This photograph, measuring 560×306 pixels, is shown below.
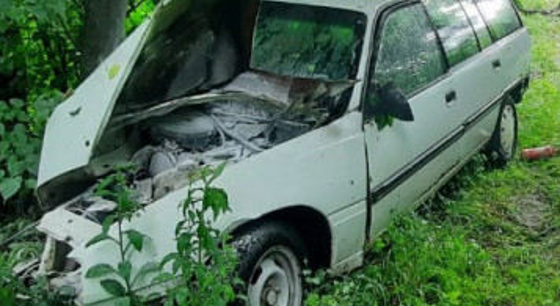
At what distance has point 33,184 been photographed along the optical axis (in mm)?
2997

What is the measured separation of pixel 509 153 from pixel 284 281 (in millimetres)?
3035

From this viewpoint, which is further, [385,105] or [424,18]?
[424,18]

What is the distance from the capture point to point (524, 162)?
5.00 metres

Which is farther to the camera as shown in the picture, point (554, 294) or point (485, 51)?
point (485, 51)

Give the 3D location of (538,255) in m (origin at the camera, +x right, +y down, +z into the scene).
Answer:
(1.72, 0.67, 3.70)

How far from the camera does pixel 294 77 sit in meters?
3.43

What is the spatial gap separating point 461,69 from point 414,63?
2.11 ft

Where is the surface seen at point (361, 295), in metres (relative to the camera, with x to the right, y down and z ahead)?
(0.44, 0.74, 3.06)

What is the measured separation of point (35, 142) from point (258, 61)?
1.36 meters

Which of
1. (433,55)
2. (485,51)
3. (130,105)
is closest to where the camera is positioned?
(130,105)

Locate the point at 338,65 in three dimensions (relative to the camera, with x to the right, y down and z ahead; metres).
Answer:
(0.35, -0.52, 3.30)

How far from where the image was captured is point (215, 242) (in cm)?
236

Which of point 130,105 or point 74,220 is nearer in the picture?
point 74,220

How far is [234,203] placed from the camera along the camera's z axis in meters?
2.55

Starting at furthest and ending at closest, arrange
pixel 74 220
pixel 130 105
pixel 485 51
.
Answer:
1. pixel 485 51
2. pixel 130 105
3. pixel 74 220

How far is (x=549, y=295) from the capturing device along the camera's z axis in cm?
329

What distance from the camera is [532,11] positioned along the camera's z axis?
35.6ft

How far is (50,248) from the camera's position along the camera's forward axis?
2647 millimetres

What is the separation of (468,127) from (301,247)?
1899 millimetres

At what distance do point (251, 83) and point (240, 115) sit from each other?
24cm

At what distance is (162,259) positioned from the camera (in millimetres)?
2395

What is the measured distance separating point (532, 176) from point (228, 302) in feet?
10.8
